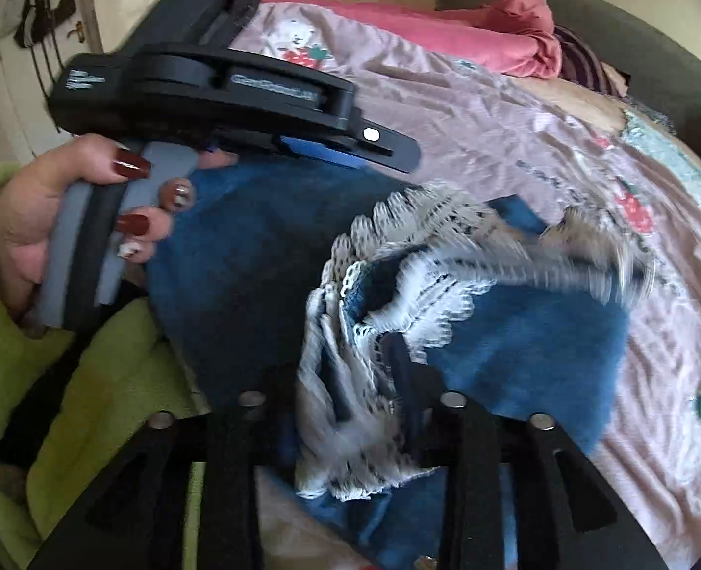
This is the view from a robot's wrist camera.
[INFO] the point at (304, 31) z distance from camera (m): 0.42
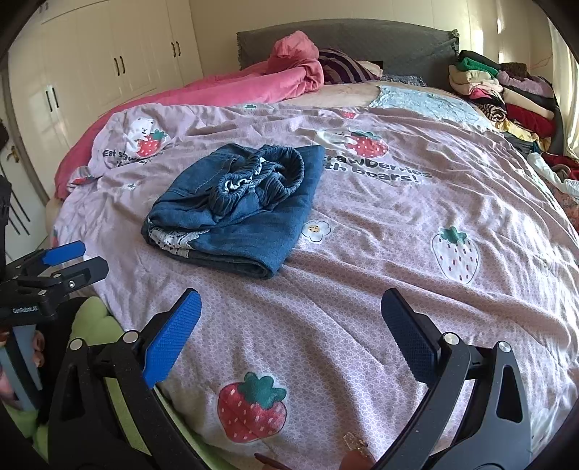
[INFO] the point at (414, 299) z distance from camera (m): 0.15
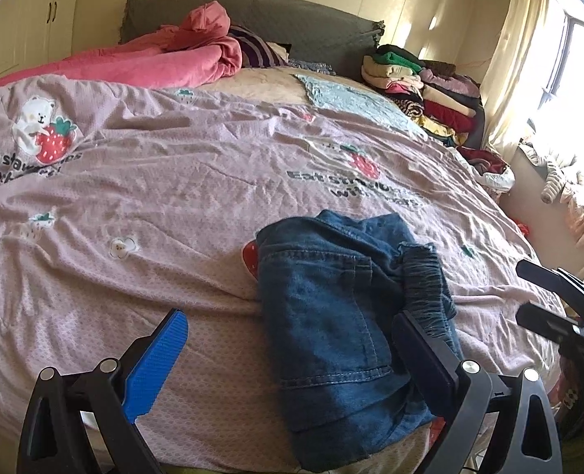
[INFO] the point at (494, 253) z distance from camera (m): 0.34
